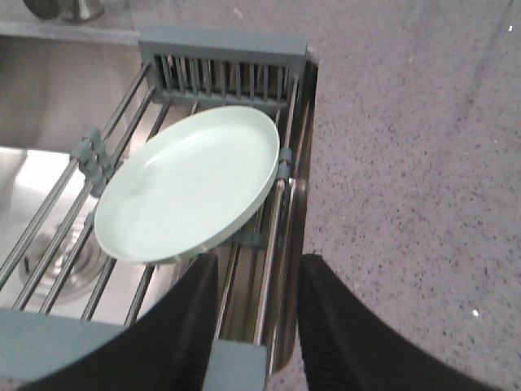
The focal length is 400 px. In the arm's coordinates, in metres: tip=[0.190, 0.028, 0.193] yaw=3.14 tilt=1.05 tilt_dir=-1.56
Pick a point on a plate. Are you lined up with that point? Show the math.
Plate: pixel (191, 183)
Going straight down, the gripper lands at: (258, 378)
Offset right in the picture ~ -0.063 m
Offset up in the picture ~ 0.184 m
Picture right, in the arm's axes = (cos(yaw), sin(yaw)) = (cos(3.14), sin(3.14)) = (-1.000, 0.002)
Picture up, in the arm's axes = (-sin(yaw), cos(yaw)) = (-0.002, -1.000)
Move = offset right * picture right + offset up * picture up = -0.063 * (-1.000, 0.002) + 0.184 * (-0.002, -1.000) = (0.063, -0.184) m
Target = tip + move = (0.190, 0.028) + (0.063, -0.184) = (0.253, -0.156) m
Distance to move = sqrt(0.063**2 + (-0.184)**2) = 0.194 m
Lined up (within 0.02 m)? 0.194 >= 0.02, so no
